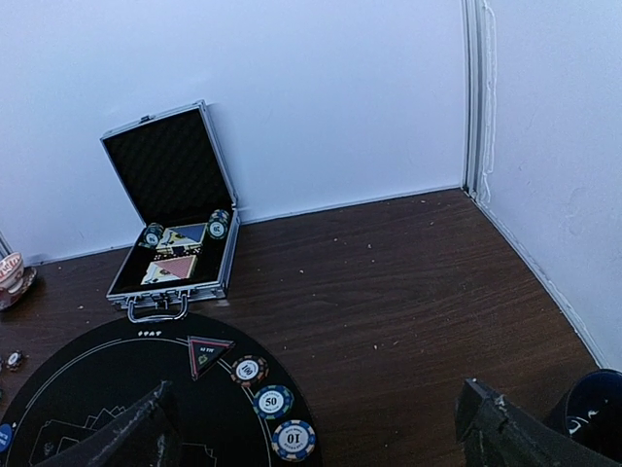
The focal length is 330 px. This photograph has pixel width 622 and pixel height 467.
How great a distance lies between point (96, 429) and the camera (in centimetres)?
28.8

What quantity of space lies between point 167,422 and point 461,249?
467mm

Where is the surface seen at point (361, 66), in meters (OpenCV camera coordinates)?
(0.077, -0.276, 0.506)

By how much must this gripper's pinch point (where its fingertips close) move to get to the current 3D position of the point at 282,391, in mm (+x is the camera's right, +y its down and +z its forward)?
(-36, 112, 222)

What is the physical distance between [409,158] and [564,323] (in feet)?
1.321

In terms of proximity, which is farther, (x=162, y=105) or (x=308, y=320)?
(x=162, y=105)

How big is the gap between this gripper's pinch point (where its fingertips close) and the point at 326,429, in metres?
0.237

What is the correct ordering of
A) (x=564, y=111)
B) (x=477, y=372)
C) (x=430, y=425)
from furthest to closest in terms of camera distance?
(x=564, y=111) > (x=477, y=372) > (x=430, y=425)

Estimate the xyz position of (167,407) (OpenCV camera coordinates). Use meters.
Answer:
(-0.045, 0.054, 0.084)

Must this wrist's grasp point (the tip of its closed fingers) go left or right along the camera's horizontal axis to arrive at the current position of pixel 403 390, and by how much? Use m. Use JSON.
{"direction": "right", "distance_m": 0.089}

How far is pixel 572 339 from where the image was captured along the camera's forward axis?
296 millimetres

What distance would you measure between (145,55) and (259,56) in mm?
203

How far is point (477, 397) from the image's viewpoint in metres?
0.080

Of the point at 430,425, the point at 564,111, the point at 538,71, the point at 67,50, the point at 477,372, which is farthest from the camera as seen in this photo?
the point at 67,50

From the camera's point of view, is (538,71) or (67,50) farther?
(67,50)

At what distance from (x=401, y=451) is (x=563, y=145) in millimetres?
428

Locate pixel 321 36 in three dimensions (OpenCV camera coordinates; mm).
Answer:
(9, -316, 475)

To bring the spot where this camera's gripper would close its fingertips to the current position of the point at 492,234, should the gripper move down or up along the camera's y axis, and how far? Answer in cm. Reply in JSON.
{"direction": "up", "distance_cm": 4.8}

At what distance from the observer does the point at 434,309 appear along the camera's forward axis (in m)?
0.384

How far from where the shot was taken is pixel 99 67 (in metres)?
0.455

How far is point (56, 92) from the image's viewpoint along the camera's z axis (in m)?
0.463

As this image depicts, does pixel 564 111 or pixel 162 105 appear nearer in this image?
pixel 564 111

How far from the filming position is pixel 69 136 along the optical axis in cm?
51.5

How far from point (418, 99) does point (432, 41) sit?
0.368ft

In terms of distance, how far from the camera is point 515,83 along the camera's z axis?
0.424 meters

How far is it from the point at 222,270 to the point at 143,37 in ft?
1.371

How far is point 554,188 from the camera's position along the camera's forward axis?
0.395m
